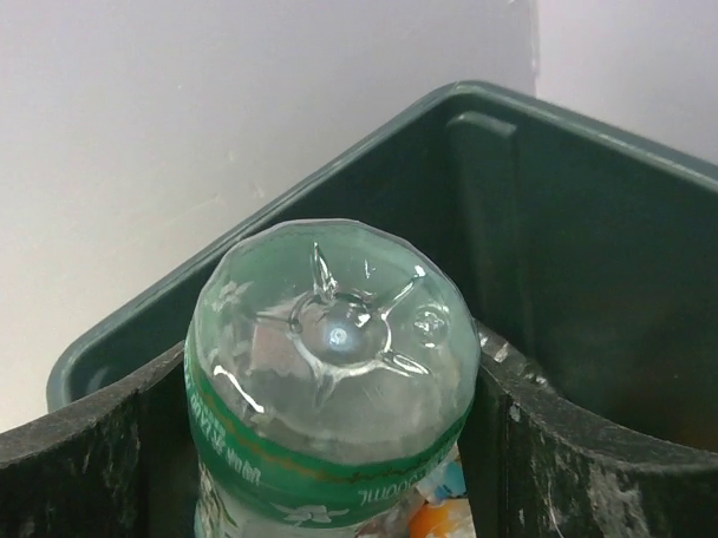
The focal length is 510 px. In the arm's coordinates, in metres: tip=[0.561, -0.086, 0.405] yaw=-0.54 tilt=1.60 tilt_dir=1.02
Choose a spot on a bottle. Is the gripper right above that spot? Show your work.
Bottle: at (331, 347)
Spot straight below the gripper: (324, 349)
Offset right in the picture: about 0.015 m
Offset up in the picture: about -0.025 m
Picture right, in the arm's axes = (cos(yaw), sin(yaw)) = (cos(-0.54), sin(-0.54)) = (0.858, -0.514)
Picture up, in the arm's axes = (-sin(yaw), cos(yaw)) = (0.514, 0.858)
Move = offset right * picture right + offset up * picture up = 0.015 * (0.858, -0.514) + (-0.025) * (0.514, 0.858) = (0.000, -0.029) m
Goal = tip + move = (0.561, -0.086) + (0.000, -0.029) = (0.561, -0.115) m
Distance to move = sqrt(0.000^2 + (-0.029)^2) = 0.029 m
Lined up (within 0.02 m)? 0.029 >= 0.02, so no
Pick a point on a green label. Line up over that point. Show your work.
Green label: at (311, 492)
Spot straight below the gripper: (324, 349)
Offset right in the picture: about 0.008 m, ignoring height (the point only appears left of the landing spot because of the viewpoint)
Offset up in the picture: about -0.050 m
Picture right, in the arm's axes = (cos(yaw), sin(yaw)) = (cos(-0.54), sin(-0.54)) = (0.858, -0.514)
Picture up, in the arm's axes = (-sin(yaw), cos(yaw)) = (0.514, 0.858)
Move = offset right * picture right + offset up * picture up = 0.008 * (0.858, -0.514) + (-0.050) * (0.514, 0.858) = (-0.019, -0.047) m
Goal = tip + move = (0.561, -0.086) + (-0.019, -0.047) = (0.542, -0.133) m
Distance to move = sqrt((-0.019)^2 + (-0.047)^2) = 0.051 m
Lined up already (within 0.02 m)? 0.051 >= 0.02, so no
